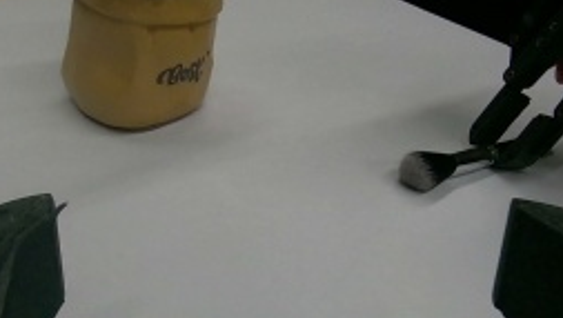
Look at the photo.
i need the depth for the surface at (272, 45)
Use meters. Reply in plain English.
The surface at (272, 45) lies at roughly 0.414 m from the camera.
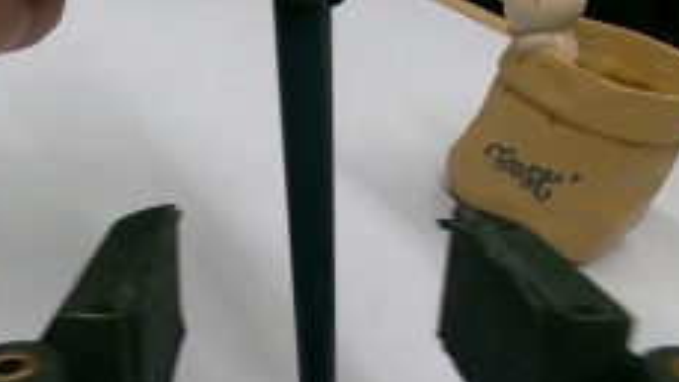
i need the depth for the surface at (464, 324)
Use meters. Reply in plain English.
The surface at (464, 324) lies at roughly 0.096 m from the camera.
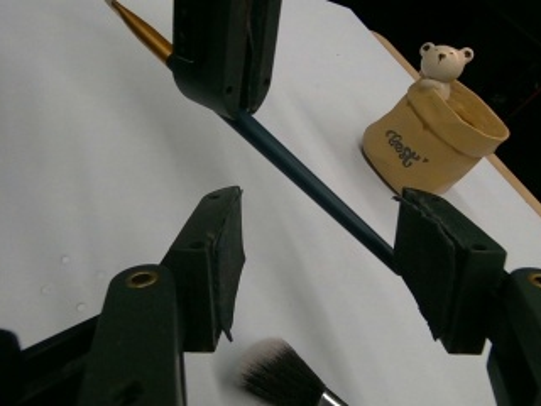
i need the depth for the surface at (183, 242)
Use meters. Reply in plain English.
The surface at (183, 242) lies at roughly 0.070 m from the camera.
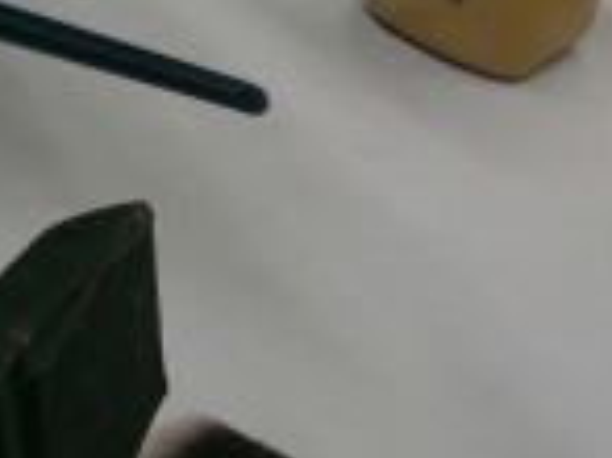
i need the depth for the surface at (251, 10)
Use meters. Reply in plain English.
The surface at (251, 10) lies at roughly 0.326 m from the camera.
